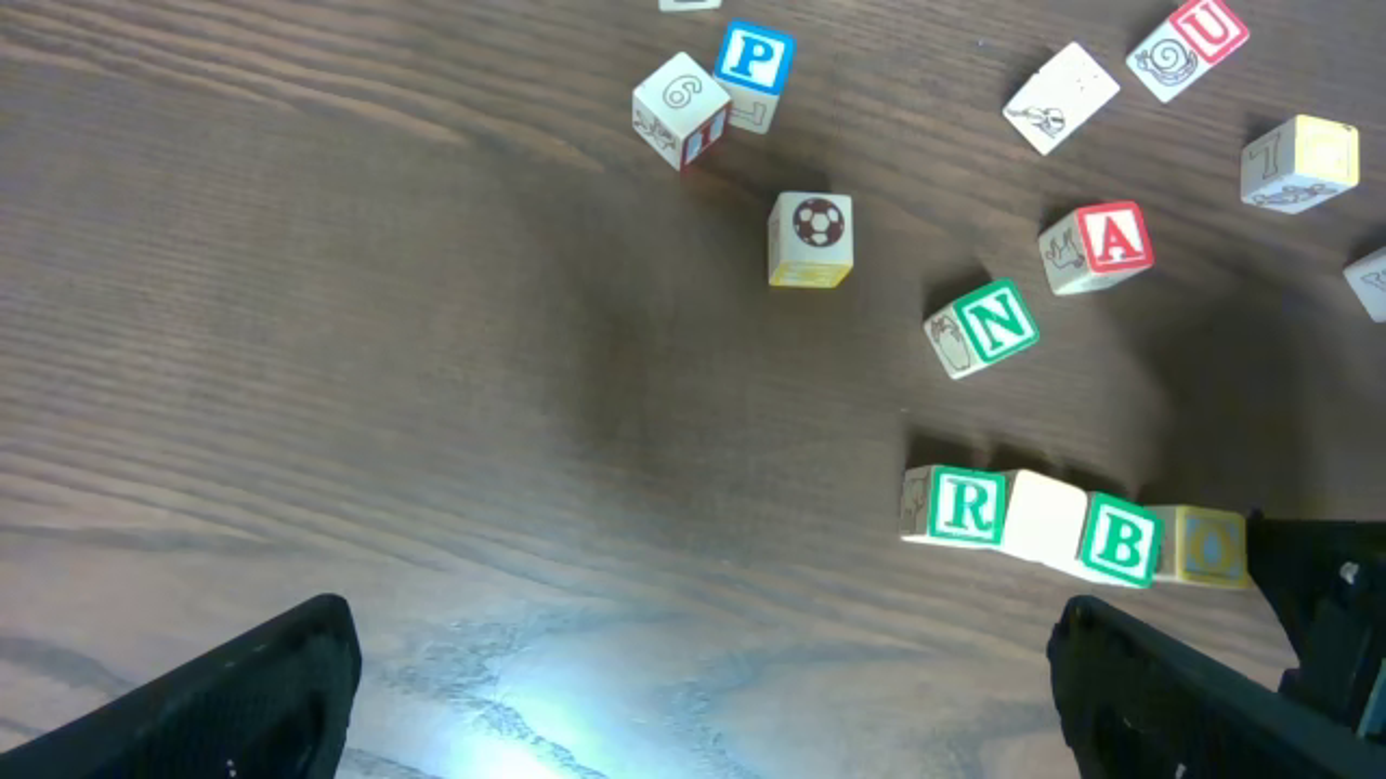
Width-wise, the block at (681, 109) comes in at 4 cm.
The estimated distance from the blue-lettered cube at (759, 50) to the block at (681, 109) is 4 cm.
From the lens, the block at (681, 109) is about 29 cm away.
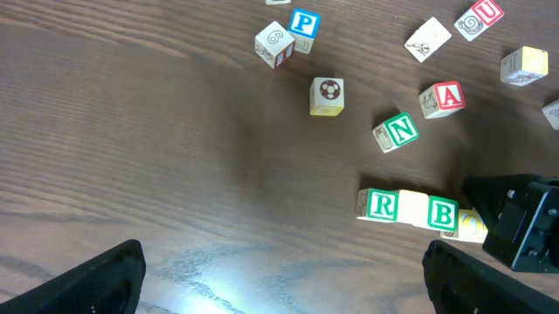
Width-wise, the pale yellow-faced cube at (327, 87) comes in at 3 cm.
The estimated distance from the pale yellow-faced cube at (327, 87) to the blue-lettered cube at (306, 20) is 8 cm.
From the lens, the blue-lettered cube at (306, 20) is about 30 cm away.
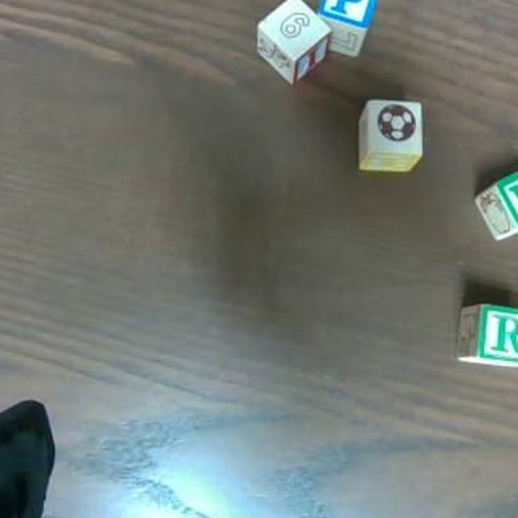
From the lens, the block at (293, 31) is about 29 cm away.
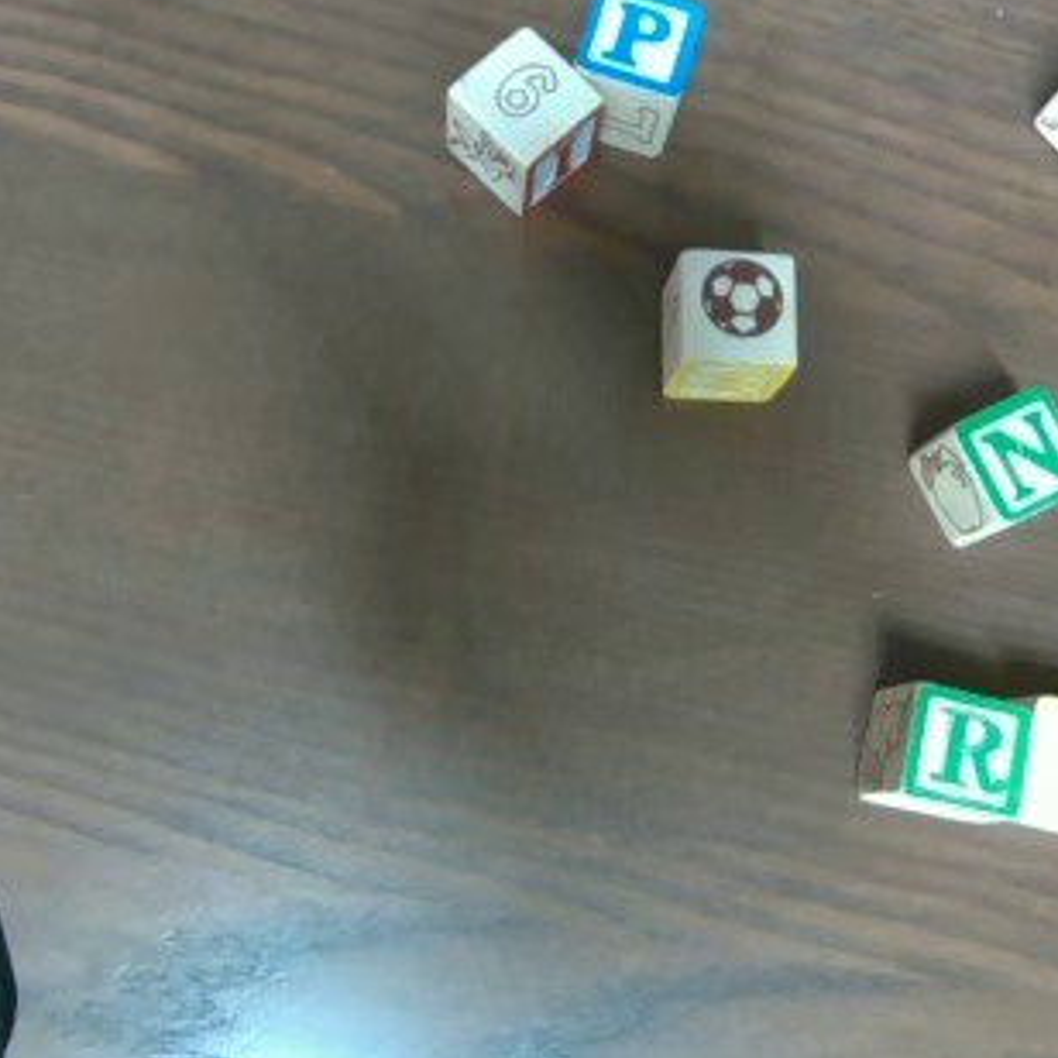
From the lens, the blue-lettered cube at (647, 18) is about 30 cm away.
